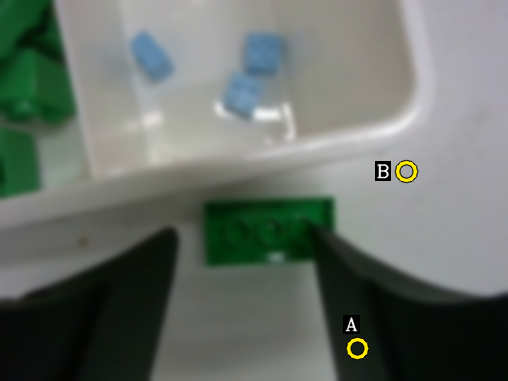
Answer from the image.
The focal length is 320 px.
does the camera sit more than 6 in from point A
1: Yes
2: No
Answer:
2: No
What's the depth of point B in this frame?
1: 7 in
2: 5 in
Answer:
1: 7 in
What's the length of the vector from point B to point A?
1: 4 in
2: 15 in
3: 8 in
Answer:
1: 4 in
